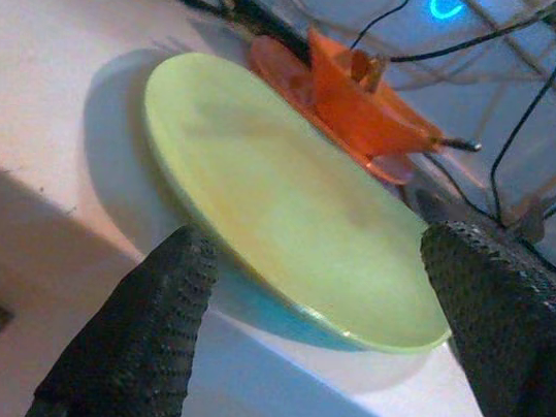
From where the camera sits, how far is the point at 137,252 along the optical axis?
0.152 m

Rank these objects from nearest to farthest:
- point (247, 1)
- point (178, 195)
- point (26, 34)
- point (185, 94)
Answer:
point (178, 195)
point (26, 34)
point (185, 94)
point (247, 1)

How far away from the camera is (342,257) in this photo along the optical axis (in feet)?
0.783

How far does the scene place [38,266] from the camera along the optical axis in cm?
15.3

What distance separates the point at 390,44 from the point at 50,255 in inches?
20.94

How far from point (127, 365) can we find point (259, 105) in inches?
11.15

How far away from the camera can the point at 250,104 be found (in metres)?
0.314

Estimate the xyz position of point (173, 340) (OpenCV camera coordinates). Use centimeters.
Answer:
(-1.9, 2.4, 7.5)

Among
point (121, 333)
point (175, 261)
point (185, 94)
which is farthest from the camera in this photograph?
point (185, 94)

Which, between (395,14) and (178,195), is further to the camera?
(395,14)

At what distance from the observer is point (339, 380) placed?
0.572ft

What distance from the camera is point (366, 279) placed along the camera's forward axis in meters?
0.236

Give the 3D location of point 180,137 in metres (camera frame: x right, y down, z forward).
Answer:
(-0.049, -0.035, 0.212)

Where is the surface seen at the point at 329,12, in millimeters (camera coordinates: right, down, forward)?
(69, -262, 564)

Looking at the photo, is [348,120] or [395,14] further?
[395,14]

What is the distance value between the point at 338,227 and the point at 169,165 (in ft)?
0.425

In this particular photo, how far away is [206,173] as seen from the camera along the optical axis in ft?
0.692

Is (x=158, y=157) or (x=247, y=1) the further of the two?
(x=247, y=1)

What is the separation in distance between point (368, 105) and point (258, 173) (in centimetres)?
16.5

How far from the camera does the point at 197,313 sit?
3.59 inches

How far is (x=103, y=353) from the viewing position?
6.2 cm

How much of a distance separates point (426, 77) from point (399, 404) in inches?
20.20

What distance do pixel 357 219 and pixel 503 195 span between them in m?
0.468
